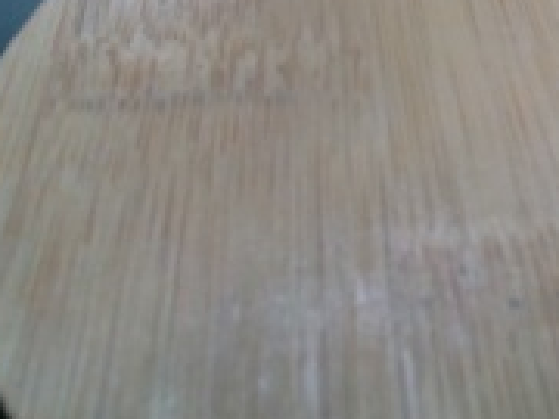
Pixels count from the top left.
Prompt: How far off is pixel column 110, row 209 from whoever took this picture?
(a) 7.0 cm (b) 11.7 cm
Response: (a) 7.0 cm

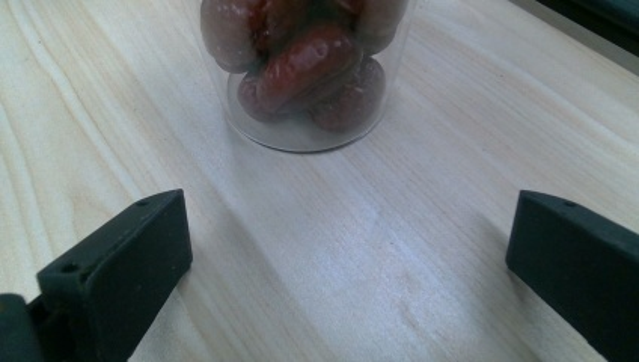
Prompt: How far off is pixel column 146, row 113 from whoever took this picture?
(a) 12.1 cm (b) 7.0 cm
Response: (a) 12.1 cm

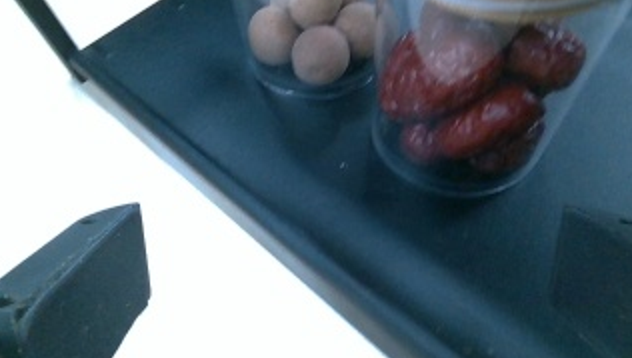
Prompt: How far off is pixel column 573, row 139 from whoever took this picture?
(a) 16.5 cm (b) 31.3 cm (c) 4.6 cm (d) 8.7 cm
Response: (a) 16.5 cm

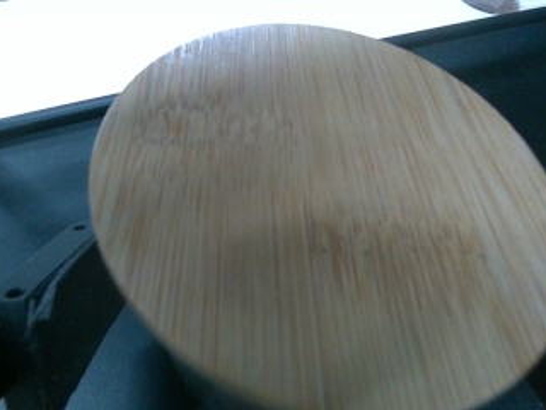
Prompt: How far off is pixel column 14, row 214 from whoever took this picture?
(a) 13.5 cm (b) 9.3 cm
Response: (a) 13.5 cm

